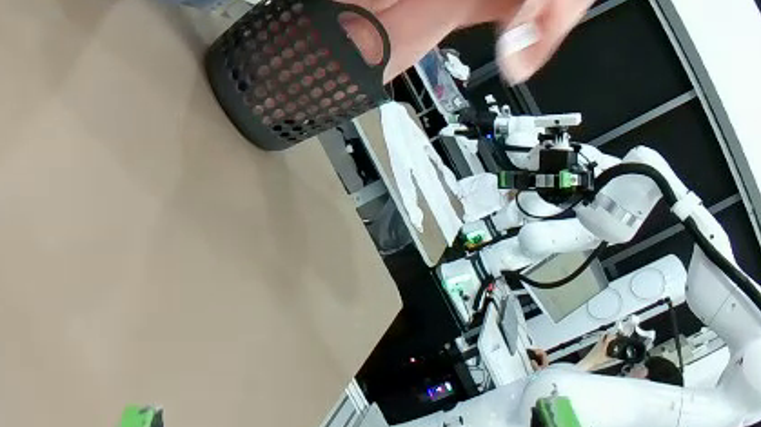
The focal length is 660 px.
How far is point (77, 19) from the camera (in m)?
0.641
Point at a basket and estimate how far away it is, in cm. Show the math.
Pixel: (291, 69)
Endpoints: (251, 9), (347, 121)
Span in pixels = √((347 − 251)² + (121 − 9)²) = 148 px
Real span ≈ 20.4 cm
Depth = focal length × real span ÷ span in pixels = 660 × 20.4 ÷ 148 = 91.0 cm
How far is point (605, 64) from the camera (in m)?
4.050
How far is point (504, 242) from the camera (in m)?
2.119
